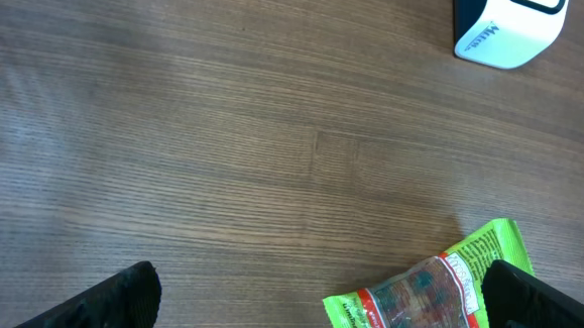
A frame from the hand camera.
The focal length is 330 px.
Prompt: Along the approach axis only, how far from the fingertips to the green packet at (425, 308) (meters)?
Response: 0.097 m

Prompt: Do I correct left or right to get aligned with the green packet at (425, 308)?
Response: Right

